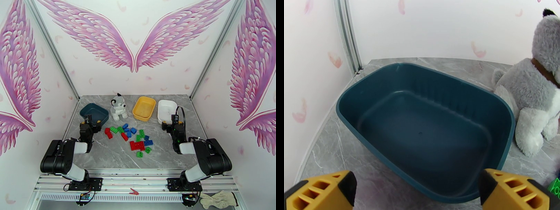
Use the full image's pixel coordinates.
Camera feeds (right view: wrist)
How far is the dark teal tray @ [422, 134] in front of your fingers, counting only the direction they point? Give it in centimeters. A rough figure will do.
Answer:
approximately 12cm
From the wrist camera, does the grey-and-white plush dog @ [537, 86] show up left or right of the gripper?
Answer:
right
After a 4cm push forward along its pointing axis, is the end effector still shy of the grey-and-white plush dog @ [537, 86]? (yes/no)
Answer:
yes
